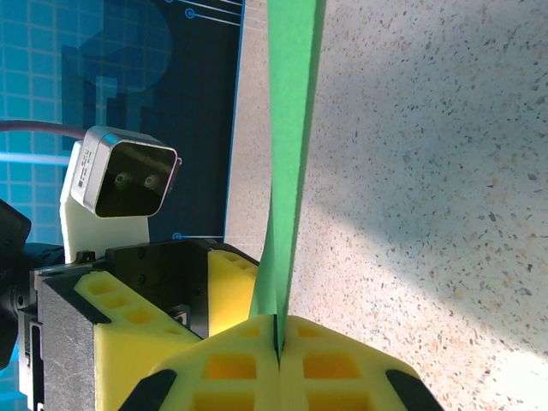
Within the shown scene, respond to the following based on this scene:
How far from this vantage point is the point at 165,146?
182 millimetres

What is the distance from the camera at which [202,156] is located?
0.677 meters

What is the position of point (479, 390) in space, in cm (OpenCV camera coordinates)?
(10.8, 9.6, 17.5)

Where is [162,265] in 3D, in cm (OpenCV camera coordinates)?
(-6.8, 3.4, 20.1)

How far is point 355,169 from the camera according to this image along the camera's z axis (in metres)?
0.282

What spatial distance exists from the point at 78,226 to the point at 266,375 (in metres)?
0.157

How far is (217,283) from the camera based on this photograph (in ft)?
0.661

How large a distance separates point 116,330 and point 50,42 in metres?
0.626

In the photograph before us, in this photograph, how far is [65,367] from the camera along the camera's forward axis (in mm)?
124

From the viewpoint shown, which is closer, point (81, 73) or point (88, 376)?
point (88, 376)

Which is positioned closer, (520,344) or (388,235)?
(520,344)

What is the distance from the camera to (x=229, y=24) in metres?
0.646

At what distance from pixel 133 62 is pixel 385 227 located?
561mm

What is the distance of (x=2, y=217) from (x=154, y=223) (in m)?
0.480

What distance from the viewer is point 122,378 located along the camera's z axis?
114mm

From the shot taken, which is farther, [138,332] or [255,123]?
[255,123]

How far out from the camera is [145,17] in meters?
0.592

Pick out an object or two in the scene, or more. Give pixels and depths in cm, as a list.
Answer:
- dark blue gridded wall (86, 68): 57.5 cm
